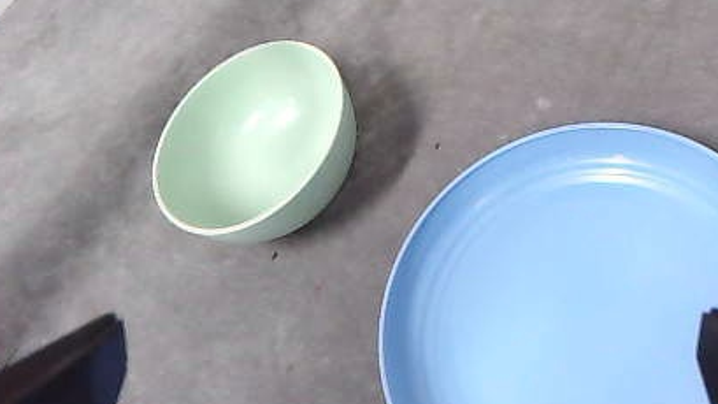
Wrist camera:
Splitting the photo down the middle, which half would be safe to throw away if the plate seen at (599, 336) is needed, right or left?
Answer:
Left.
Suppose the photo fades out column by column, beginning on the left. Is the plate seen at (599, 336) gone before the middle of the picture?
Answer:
No.
